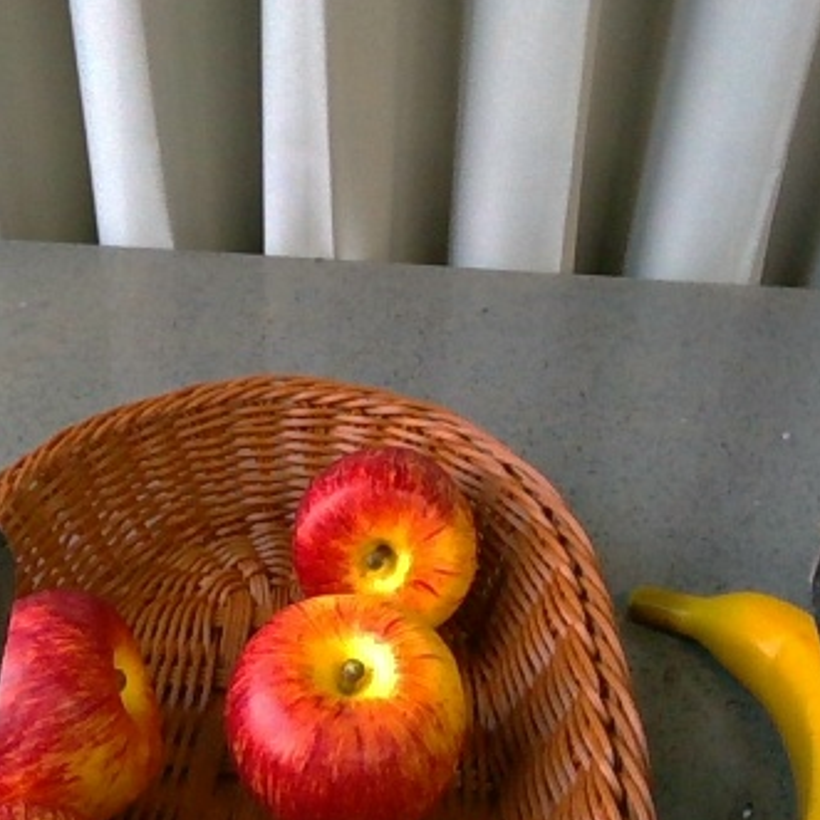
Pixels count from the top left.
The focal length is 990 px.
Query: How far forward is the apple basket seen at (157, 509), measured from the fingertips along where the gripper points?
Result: 0.258 metres
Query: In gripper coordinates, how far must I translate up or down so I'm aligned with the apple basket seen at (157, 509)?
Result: down 0.202 metres
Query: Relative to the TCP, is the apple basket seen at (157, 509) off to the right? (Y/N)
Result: N
